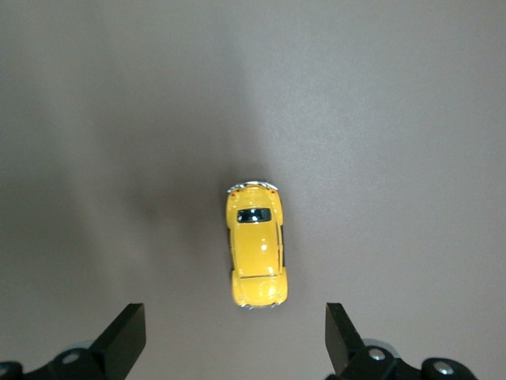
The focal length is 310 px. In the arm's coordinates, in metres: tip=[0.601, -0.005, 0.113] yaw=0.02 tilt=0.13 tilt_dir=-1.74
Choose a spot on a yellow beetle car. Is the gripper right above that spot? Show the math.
Yellow beetle car: pixel (254, 201)
Going straight down, the gripper lands at: (244, 252)
Error right in the image ≈ 0.009 m
Error up in the image ≈ 0.039 m
Image right, in the arm's axes = (cos(yaw), sin(yaw)) = (cos(0.02), sin(0.02)) = (1.000, 0.020)
Image up, in the arm's axes = (-sin(yaw), cos(yaw)) = (-0.020, 1.000)
Move = error right × image right + error up × image up = 0.009 × (1.000, 0.020) + 0.039 × (-0.020, 1.000) = (0.008, 0.039) m
New position = tip + move = (0.601, -0.005) + (0.008, 0.039) = (0.609, 0.034) m
Distance to move = √(0.008² + 0.039²) = 0.040 m
Lined up (within 0.02 m)? 0.040 ≥ 0.02, so no
